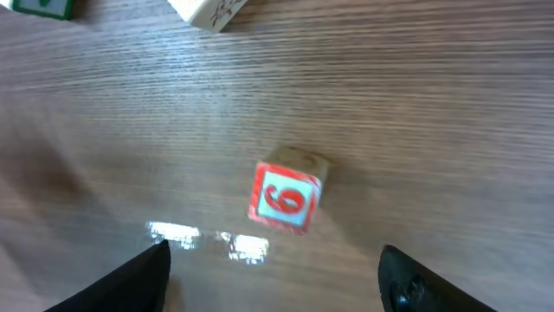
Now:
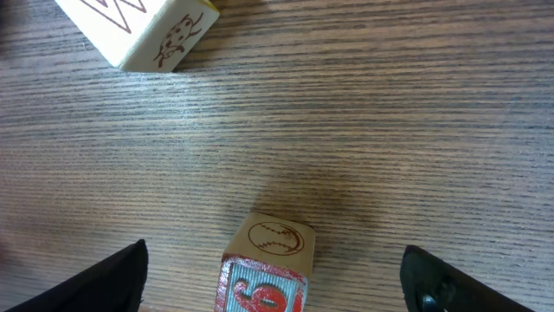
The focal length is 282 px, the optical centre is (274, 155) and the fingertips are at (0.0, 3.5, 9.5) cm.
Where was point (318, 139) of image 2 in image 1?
[333, 85]
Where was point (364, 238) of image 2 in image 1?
[366, 167]
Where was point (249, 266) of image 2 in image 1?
[277, 174]
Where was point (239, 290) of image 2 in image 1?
[268, 194]
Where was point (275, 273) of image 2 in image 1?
[296, 178]
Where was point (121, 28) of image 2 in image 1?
out of view
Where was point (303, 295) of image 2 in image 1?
[316, 195]
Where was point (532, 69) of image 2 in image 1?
[502, 25]
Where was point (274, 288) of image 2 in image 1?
[295, 191]
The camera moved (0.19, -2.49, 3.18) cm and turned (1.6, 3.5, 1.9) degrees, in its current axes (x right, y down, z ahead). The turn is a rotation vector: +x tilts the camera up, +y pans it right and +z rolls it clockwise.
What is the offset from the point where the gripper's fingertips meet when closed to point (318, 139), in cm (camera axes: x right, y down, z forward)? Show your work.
In image 1: (333, 85)
Lens distortion: small
Without the rotation = (333, 85) rotated by (-1.6, -3.5, -1.9) degrees = (313, 92)
Parallax in y = 92 − 139 = -47 px
Pixels from centre = 92 − 155 = -63 px
Depth = (focal length × move down − pixels from centre × move ahead) ÷ parallax = (282 × (-2.49) − (-63) × 3.18) ÷ (-47) = (-702.18 − (-200.34)) ÷ (-47) = -501.84 ÷ (-47) = 10.7 cm
Right of the camera = (x − centre x) × depth ÷ focal length = (318 − 274) × 10.7 ÷ 282 = 1.7 cm
Down from the camera = (y − centre y) × depth ÷ focal length = (139 − 155) × 10.7 ÷ 282 = -0.6 cm
Offset = (right, down, depth) − fingertips = (1.7, -0.6, 10.7) − (0.0, 3.5, 9.5) = (1.7, -4.1, 1.2) cm
If I closed now, would that point be between the fingertips? no
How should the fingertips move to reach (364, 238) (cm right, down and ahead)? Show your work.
In image 1: (366, 167)
Lens distortion: small
Without the rotation = (366, 167) rotated by (-1.6, -3.5, -1.9) degrees = (348, 172)
Parallax in y = 172 − 238 = -66 px
Pixels from centre = 172 − 155 = 17 px
Depth = (focal length × move down − pixels from centre × move ahead) ÷ parallax = (282 × (-2.49) − 17 × 3.18) ÷ (-66) = (-702.18 − 54.06) ÷ (-66) = -756.24 ÷ (-66) = 11.5 cm
Right of the camera = (x − centre x) × depth ÷ focal length = (364 − 274) × 11.5 ÷ 282 = 3.7 cm
Down from the camera = (y − centre y) × depth ÷ focal length = (238 − 155) × 11.5 ÷ 282 = 3.4 cm
Offset = (right, down, depth) − fingertips = (3.7, 3.4, 11.5) − (0.0, 3.5, 9.5) = (3.7, -0.1, 2.0) cm
If I closed now, would that point be between the fingertips? no
